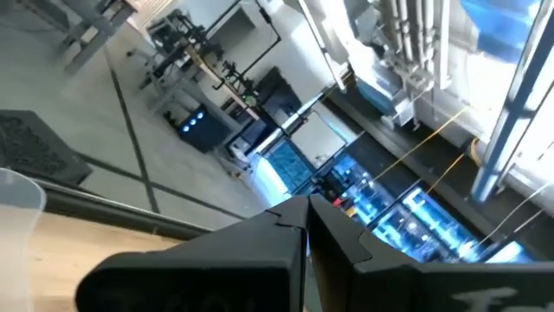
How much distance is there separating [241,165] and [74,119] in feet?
8.909

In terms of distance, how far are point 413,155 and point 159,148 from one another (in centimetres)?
353.7

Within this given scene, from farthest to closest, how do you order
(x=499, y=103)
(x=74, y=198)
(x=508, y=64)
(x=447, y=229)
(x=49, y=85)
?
(x=447, y=229), (x=499, y=103), (x=508, y=64), (x=49, y=85), (x=74, y=198)

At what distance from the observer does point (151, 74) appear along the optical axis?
3.507 meters

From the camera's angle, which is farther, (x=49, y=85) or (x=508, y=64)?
(x=508, y=64)

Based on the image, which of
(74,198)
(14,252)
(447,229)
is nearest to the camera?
(14,252)

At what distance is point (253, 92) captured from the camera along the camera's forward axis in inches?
149.20

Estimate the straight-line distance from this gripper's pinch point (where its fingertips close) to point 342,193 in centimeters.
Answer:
440.6

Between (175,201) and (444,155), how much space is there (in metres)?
3.810

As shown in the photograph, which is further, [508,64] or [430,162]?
[430,162]

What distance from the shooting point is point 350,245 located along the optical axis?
66 millimetres

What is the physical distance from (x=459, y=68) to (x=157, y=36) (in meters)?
3.513

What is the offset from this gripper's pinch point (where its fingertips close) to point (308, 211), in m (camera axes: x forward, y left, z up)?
(-0.020, 0.001, 0.002)

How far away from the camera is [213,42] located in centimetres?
352.9

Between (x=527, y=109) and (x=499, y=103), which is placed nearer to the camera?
(x=527, y=109)

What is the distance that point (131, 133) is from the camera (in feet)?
8.207

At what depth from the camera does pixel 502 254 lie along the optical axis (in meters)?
3.609

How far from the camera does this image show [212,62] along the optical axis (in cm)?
349.0

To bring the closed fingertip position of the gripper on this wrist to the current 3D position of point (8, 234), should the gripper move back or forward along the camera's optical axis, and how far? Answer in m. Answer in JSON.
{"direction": "forward", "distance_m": 0.094}

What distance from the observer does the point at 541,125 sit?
275.7cm

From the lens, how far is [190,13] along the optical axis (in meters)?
3.314

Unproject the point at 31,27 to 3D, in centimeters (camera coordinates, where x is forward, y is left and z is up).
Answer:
(244.0, 217.8, 115.6)

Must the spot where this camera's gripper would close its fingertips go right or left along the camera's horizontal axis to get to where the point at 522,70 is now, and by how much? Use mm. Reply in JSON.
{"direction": "right", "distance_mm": 1863}

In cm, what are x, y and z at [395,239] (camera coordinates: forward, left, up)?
(405.6, -167.8, -116.8)

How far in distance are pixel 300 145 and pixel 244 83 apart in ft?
4.566

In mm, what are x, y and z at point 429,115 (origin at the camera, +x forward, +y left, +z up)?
(4128, -2223, 642)

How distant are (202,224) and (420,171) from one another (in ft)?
10.867
